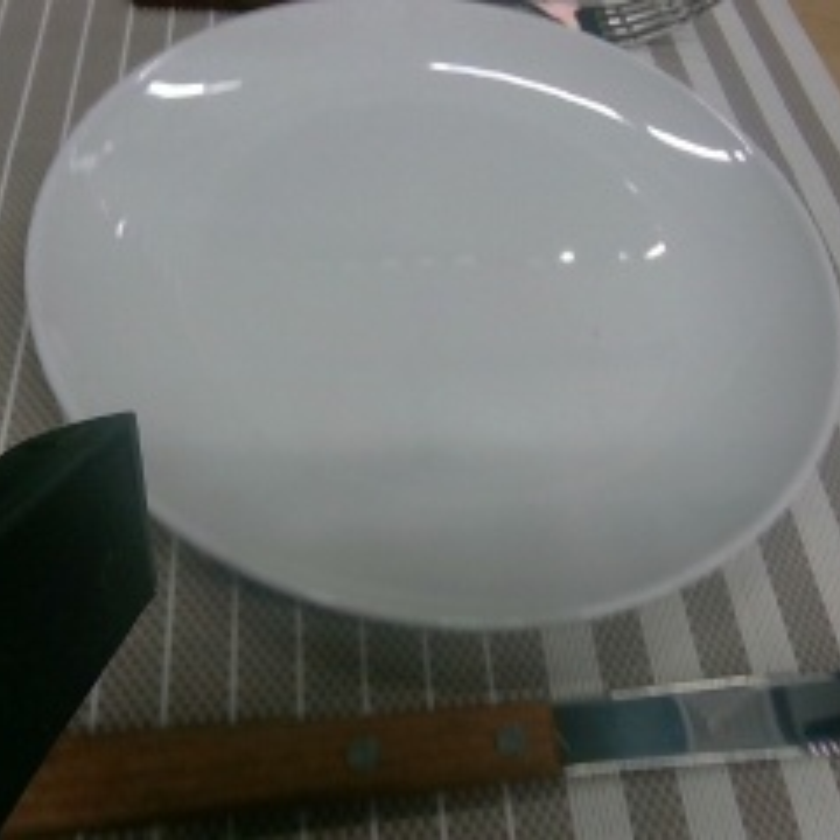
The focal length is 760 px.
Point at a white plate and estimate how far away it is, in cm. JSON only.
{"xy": [432, 274], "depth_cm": 20.5}
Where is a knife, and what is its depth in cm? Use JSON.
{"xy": [120, 778], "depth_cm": 12.7}
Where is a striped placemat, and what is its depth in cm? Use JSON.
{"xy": [232, 656], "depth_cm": 15.1}
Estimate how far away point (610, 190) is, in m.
0.230
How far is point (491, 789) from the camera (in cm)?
14.5
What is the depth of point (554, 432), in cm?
18.5
